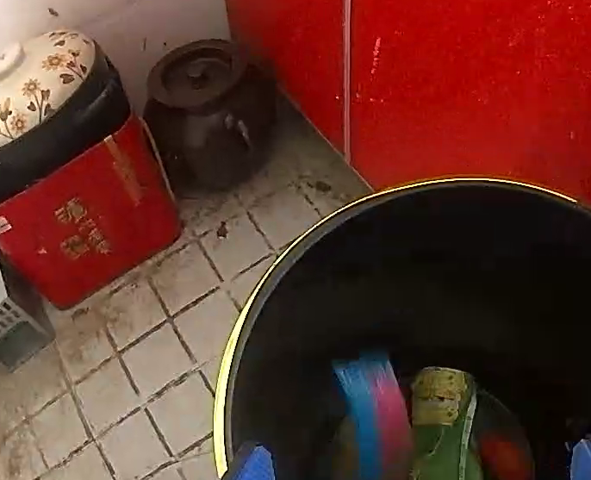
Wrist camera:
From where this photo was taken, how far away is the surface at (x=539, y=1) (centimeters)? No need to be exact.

The surface at (x=539, y=1) sits about 31cm away.

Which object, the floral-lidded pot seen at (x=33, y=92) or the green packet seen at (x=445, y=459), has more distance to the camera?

The floral-lidded pot is the more distant one.

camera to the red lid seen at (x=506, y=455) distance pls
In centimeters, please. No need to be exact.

It's about 37cm away.

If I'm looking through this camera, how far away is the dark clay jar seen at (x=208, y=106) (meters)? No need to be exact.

0.79m, roughly.

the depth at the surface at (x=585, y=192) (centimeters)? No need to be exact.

Close to 36cm.

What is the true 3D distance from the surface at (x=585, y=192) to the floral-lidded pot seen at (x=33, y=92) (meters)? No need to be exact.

My estimate is 0.65m.

